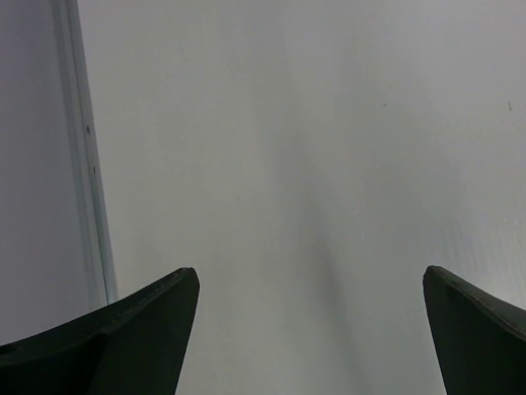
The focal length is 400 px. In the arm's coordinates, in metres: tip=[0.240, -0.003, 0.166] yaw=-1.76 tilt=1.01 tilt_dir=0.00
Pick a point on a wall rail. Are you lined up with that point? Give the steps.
Wall rail: pixel (83, 145)
Where the gripper would land, going straight down: (371, 274)
Offset right in the picture ≈ -0.292 m
Offset up in the picture ≈ 0.130 m
Picture right, in the arm's axes = (cos(yaw), sin(yaw)) = (cos(-1.76), sin(-1.76)) = (-0.188, -0.982)
Picture up, in the arm's axes = (-sin(yaw), cos(yaw)) = (0.982, -0.188)
Move = offset right * picture right + offset up * picture up = -0.292 * (-0.188, -0.982) + 0.130 * (0.982, -0.188) = (0.183, 0.262) m
Target = tip + move = (0.240, -0.003) + (0.183, 0.262) = (0.423, 0.259) m
Distance to move = sqrt(0.183^2 + 0.262^2) = 0.320 m
Lined up (within 0.02 m)? 0.320 >= 0.02, so no
